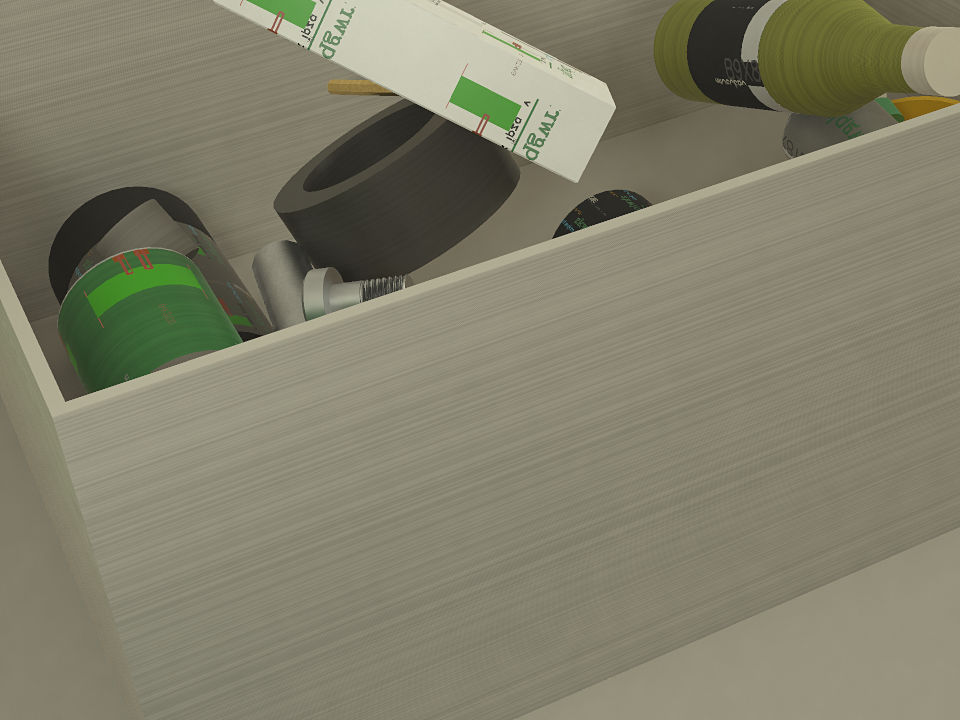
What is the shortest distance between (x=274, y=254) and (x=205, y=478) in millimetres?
234

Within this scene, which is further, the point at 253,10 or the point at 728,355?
the point at 253,10

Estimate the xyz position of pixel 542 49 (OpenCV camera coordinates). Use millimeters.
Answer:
(38, -188, 987)

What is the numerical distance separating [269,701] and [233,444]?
4.76 inches

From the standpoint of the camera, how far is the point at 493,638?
25.25 inches

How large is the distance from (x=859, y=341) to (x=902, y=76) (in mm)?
152

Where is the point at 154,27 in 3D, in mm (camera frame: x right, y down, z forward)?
(-174, -177, 871)

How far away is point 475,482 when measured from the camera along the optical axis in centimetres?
59.3

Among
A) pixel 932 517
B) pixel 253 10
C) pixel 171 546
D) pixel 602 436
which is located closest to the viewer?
pixel 171 546

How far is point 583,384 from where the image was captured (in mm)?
591

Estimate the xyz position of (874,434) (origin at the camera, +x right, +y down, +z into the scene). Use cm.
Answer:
(16.4, 3.1, 67.9)

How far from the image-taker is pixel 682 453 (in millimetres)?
633

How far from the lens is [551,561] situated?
2.076 feet

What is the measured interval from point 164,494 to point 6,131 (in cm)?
39.9

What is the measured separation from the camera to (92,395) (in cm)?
50.6

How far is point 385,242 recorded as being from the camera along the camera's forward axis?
0.738 metres

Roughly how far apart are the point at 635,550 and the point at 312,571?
0.462 ft

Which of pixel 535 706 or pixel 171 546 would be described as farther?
pixel 535 706

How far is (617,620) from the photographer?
66.9cm

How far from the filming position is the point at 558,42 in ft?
3.245

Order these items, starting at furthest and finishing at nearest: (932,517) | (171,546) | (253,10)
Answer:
(932,517)
(253,10)
(171,546)

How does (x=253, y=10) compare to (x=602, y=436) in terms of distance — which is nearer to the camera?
(x=602, y=436)

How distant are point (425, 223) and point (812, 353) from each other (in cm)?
19.3
